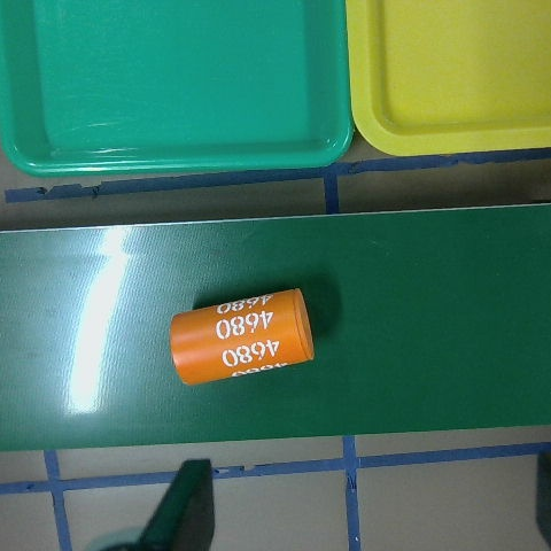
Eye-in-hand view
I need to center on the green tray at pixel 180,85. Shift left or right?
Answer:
left
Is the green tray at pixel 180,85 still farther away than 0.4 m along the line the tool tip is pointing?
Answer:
nope
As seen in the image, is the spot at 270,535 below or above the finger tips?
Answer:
below
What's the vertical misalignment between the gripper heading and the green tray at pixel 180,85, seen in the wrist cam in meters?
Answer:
0.177 m up
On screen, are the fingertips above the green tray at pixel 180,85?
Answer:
nope
